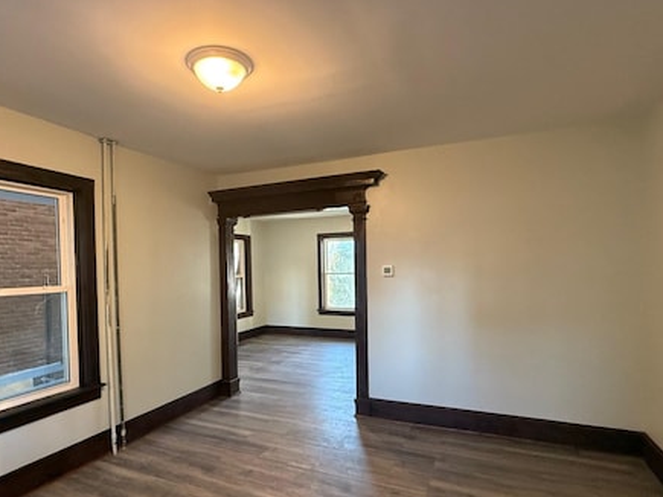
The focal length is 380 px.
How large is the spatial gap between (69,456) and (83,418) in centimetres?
26

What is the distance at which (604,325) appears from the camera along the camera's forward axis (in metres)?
3.07

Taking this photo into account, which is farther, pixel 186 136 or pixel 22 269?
pixel 186 136

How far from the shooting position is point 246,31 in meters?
1.71

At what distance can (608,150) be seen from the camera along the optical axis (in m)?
3.11

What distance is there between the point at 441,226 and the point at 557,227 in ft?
2.83

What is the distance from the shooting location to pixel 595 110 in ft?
9.49

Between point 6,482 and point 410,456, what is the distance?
274 centimetres

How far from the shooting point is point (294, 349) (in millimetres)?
6633

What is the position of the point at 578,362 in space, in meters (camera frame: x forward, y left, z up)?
(3.11, -1.90, -0.91)

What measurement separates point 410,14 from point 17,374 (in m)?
3.15

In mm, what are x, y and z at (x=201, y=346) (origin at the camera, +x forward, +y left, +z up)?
(3914, 1400, -1066)

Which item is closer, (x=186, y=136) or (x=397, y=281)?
(x=186, y=136)

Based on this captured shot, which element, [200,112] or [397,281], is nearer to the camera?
[200,112]

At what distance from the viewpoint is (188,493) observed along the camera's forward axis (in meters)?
2.29

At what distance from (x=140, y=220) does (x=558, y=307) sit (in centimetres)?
355

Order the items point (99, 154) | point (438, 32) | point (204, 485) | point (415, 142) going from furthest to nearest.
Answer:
point (415, 142) > point (99, 154) > point (204, 485) > point (438, 32)

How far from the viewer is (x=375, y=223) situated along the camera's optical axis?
12.2ft

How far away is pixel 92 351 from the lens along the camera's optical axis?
9.06ft

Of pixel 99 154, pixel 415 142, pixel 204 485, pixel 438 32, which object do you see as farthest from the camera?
pixel 415 142

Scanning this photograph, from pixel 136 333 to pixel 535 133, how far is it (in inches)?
145

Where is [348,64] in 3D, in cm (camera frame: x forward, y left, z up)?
(206, -7, 93)

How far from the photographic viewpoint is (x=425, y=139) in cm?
338
